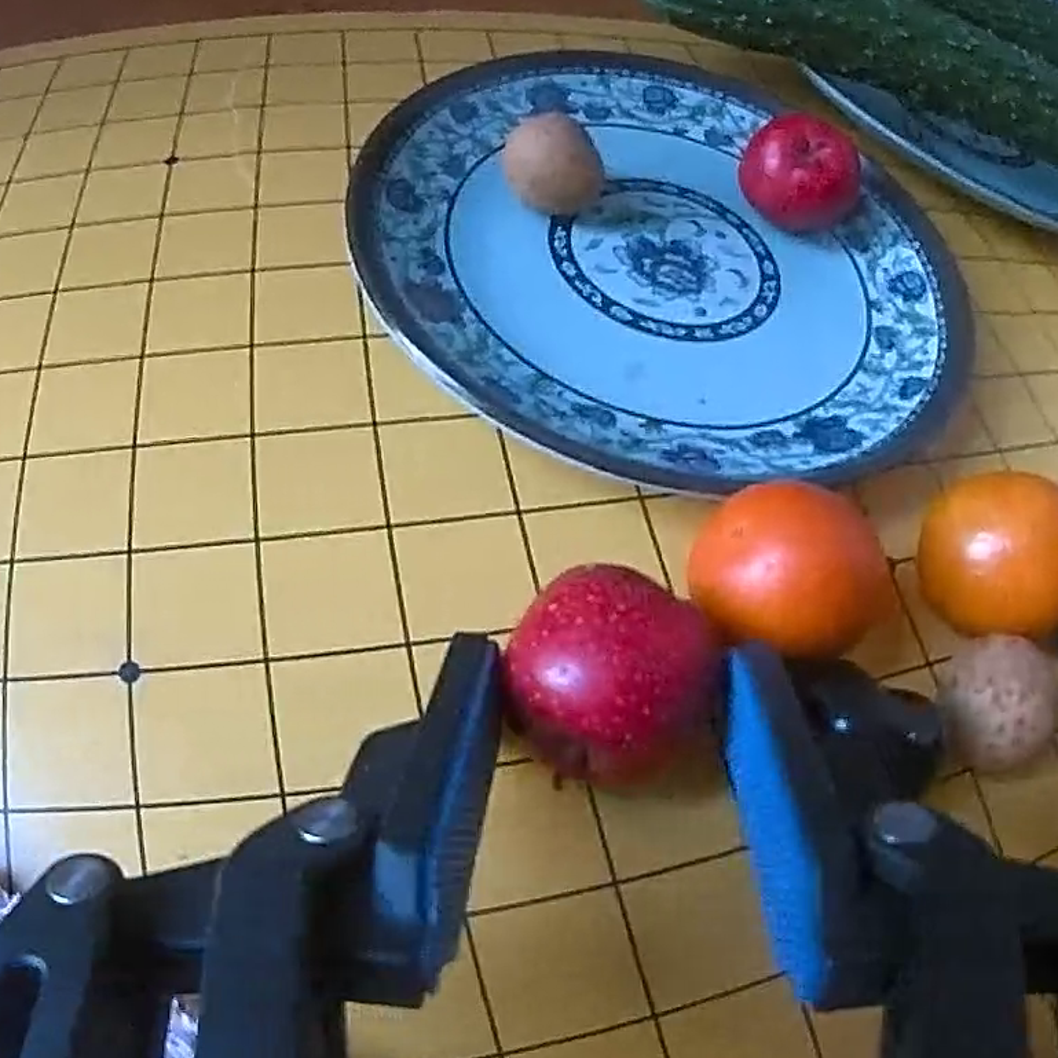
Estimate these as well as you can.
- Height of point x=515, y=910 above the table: 0 inches
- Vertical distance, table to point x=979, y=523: 1 inch
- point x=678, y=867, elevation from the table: 0 inches
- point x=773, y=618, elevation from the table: 1 inch
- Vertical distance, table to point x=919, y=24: 2 inches
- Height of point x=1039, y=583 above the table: 1 inch
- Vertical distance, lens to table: 5 inches
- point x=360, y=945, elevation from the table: 2 inches
